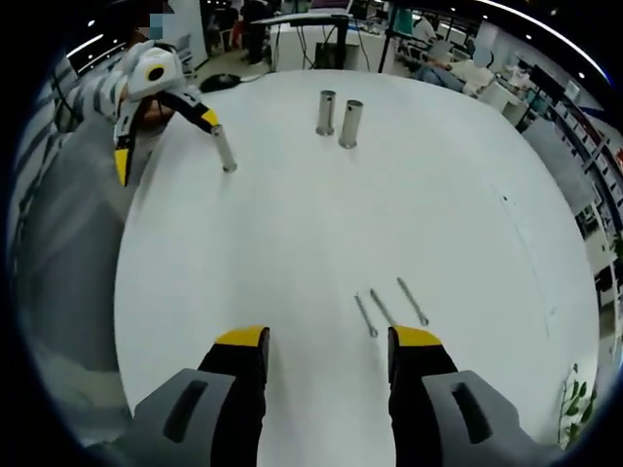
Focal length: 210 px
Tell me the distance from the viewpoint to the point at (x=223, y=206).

20 centimeters.

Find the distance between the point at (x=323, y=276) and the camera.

17 centimeters.

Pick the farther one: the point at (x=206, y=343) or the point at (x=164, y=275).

The point at (x=164, y=275).

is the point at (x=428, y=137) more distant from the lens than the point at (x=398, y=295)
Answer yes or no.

Yes.

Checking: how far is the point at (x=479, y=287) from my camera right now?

18 centimeters.

